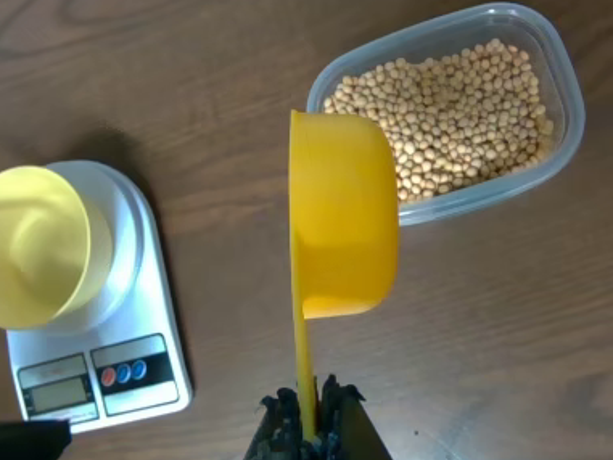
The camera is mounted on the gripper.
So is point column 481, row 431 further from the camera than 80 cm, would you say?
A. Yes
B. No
B
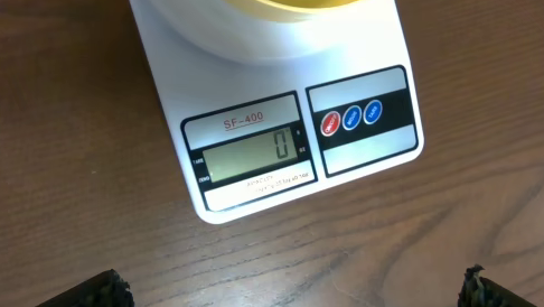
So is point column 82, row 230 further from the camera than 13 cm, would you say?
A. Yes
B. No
A
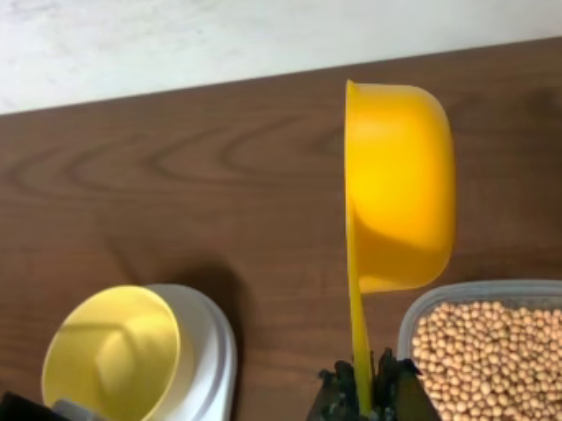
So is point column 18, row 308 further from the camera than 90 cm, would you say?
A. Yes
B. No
B
